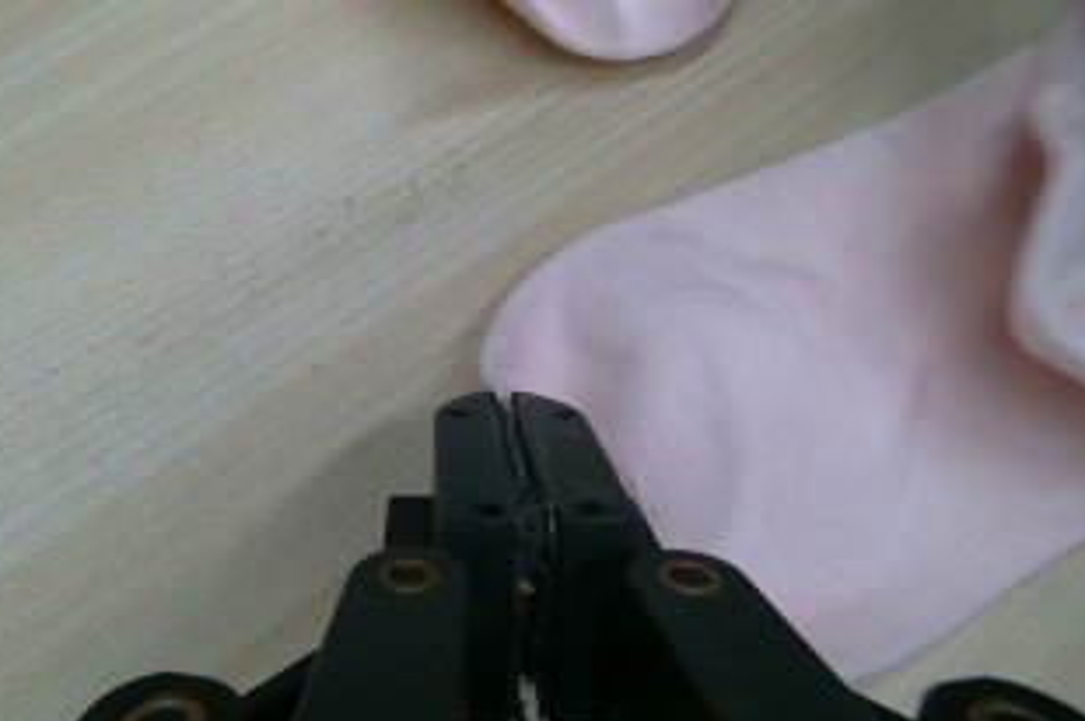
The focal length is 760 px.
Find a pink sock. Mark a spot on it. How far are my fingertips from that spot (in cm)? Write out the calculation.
Where the fingertips would meet: pixel (502, 470), depth ≈ 11.4 cm
Pink sock: pixel (855, 344), depth ≈ 12.5 cm
Forward = object depth - fingertip depth = 12.5 - 11.4 = 1.1 cm
Right of the fingertips ≈ 6.0 cm
Down from the fingertips ≈ -2.0 cm
Distance = √(forward² + right² + down²) = √(1.1² + 6.0² + (-2.0)²) = 6.4 cm
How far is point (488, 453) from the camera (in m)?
0.085
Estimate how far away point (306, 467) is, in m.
0.112
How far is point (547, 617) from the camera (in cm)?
7.6
